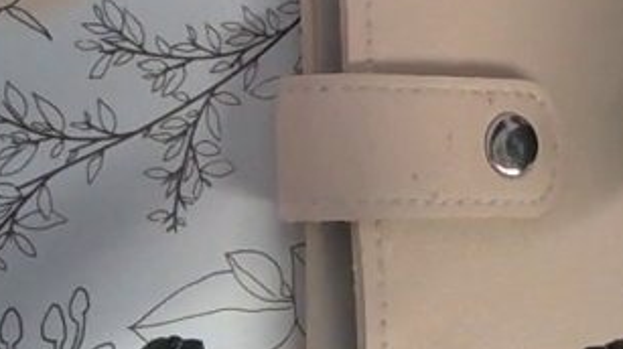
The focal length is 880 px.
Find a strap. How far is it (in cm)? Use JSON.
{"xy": [398, 145], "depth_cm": 13.0}
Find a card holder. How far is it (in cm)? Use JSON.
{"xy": [488, 179], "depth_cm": 13.4}
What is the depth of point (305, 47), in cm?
14.0
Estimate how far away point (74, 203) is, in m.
0.125
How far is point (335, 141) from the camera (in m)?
0.129
